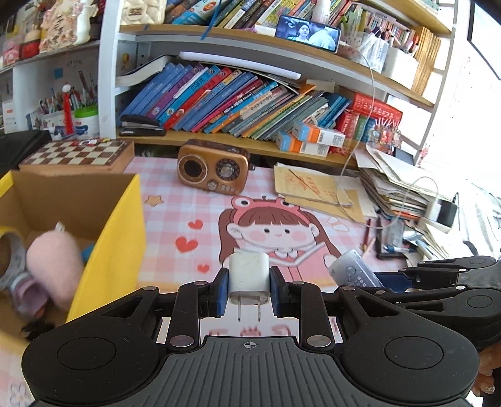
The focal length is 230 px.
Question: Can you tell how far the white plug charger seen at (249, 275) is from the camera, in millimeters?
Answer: 123 millimeters

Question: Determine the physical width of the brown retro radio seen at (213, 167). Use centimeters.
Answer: 9.4 centimeters

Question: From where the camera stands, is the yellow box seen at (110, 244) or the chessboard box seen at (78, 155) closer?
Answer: The yellow box

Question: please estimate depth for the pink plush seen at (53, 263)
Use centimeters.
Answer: 17.7 centimeters

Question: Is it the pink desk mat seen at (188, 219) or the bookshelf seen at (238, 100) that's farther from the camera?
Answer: The bookshelf

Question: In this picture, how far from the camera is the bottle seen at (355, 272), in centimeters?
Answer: 18.3 centimeters

